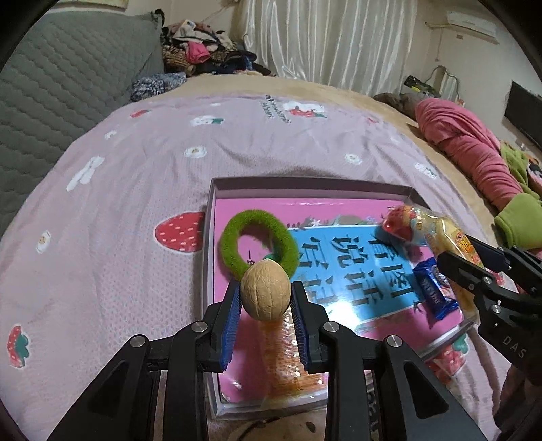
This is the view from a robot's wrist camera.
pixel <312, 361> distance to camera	64 mm
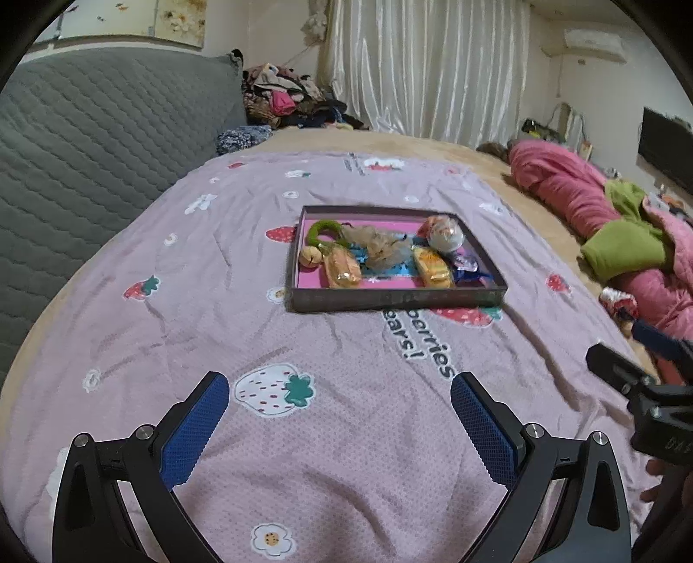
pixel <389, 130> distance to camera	2142 mm
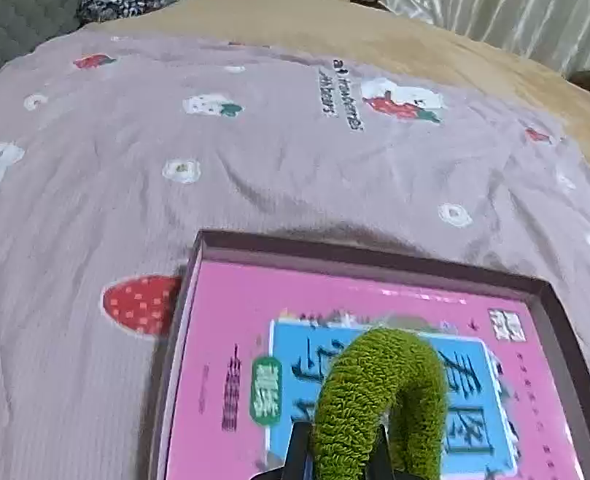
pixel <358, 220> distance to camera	402 mm
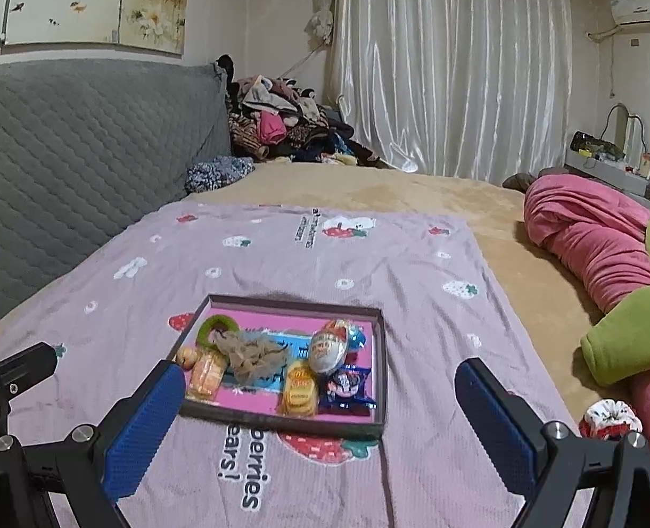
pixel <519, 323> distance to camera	534 mm
